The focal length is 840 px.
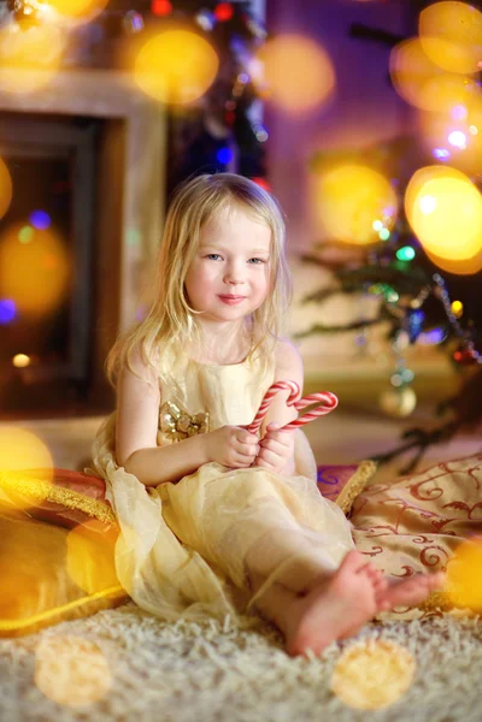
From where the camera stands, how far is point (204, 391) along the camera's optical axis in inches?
61.0

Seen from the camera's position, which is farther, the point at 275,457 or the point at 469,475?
the point at 469,475

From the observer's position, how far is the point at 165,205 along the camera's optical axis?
2.93 m

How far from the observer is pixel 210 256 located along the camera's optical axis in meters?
1.50

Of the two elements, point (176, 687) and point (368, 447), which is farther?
point (368, 447)

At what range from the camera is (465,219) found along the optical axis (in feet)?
6.91

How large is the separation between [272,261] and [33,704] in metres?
0.87

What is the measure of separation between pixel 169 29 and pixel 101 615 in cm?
217

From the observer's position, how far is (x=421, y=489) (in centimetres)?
174

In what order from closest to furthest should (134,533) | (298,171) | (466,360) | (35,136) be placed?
(134,533) < (466,360) < (35,136) < (298,171)

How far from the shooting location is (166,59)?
2.87 m

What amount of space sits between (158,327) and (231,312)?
139 mm

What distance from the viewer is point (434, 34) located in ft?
6.52

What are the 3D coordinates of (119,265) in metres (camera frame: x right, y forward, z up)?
(-0.42, 2.90, 0.33)

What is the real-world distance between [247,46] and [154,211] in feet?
2.23

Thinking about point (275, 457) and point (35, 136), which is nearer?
point (275, 457)

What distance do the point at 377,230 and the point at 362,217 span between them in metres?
0.08

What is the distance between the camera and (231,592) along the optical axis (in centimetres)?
130

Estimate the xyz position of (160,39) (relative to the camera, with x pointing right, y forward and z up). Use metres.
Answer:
(-0.27, 2.84, 1.10)

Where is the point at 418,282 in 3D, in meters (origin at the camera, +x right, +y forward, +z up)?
(0.46, 2.18, 0.21)

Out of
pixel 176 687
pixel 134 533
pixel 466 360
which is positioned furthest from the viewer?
pixel 466 360

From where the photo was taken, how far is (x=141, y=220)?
2.91m

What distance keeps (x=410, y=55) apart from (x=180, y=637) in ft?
5.19
